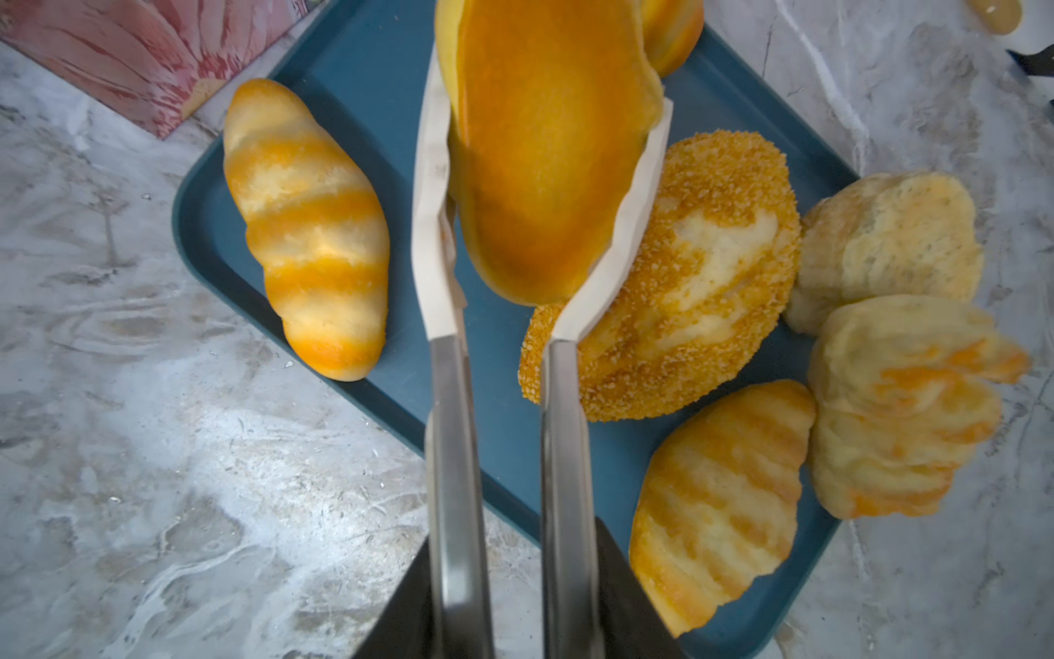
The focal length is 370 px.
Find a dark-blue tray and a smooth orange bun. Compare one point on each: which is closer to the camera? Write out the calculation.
Dark-blue tray: pixel (357, 65), depth ≈ 19.3 cm
Smooth orange bun: pixel (305, 197), depth ≈ 15.4 cm
Depths: 15.4 < 19.3
Closer: smooth orange bun
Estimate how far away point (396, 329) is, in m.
0.194
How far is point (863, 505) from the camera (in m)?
0.188
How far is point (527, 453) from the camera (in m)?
0.202
